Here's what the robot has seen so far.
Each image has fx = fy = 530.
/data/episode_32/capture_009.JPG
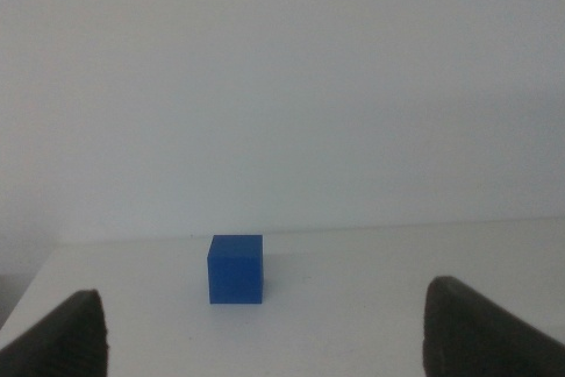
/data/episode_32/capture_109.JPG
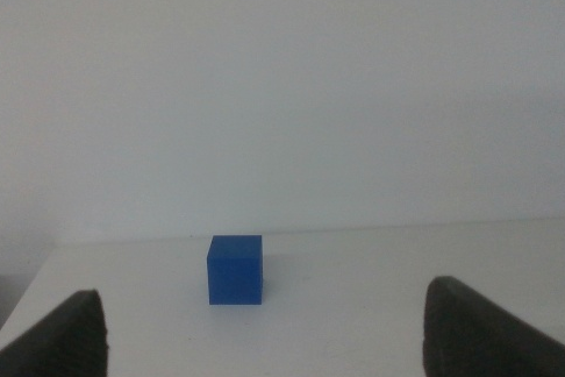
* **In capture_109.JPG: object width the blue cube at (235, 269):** 5.2 cm
